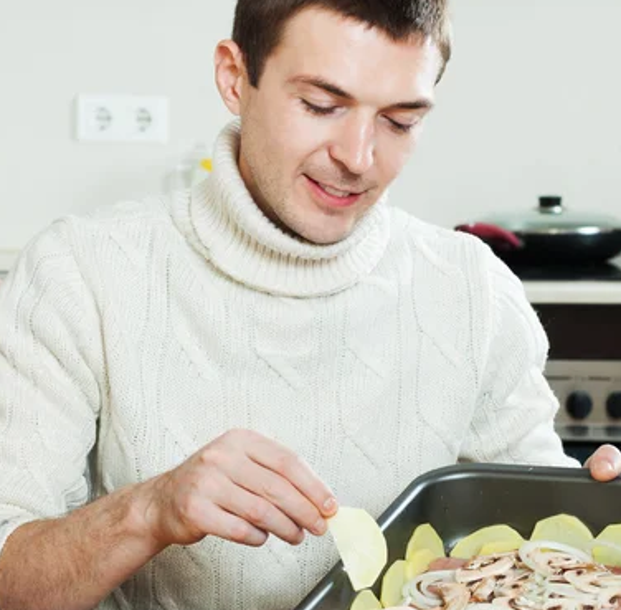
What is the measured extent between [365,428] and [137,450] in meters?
0.26

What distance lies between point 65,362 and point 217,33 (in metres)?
1.85

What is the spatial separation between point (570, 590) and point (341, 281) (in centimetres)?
63

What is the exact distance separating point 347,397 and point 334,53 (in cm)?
42

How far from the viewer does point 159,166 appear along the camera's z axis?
3454 millimetres

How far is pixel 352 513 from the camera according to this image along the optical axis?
127 cm

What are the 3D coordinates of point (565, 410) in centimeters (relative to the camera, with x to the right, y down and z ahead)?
(47, 20, 289)

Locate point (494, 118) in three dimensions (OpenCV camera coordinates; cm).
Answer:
(40, -41, 343)

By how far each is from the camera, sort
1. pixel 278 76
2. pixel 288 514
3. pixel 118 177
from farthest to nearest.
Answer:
pixel 118 177 → pixel 278 76 → pixel 288 514

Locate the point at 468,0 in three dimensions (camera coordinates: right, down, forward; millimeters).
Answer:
(342, -658, 3402)

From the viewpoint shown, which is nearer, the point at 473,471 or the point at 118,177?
the point at 473,471

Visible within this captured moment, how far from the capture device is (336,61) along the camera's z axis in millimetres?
1582

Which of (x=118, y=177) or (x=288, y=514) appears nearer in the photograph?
(x=288, y=514)

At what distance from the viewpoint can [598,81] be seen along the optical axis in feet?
11.2

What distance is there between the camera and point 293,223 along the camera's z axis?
1.71 m

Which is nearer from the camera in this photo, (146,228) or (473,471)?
(473,471)

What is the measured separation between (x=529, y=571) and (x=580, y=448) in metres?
1.61

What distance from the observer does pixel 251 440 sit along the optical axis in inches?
50.3

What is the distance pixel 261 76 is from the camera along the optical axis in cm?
168

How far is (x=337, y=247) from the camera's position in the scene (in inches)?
69.3

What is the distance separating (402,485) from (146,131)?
1793 millimetres

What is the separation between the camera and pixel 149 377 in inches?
69.0

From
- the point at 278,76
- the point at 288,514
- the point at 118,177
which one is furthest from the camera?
the point at 118,177
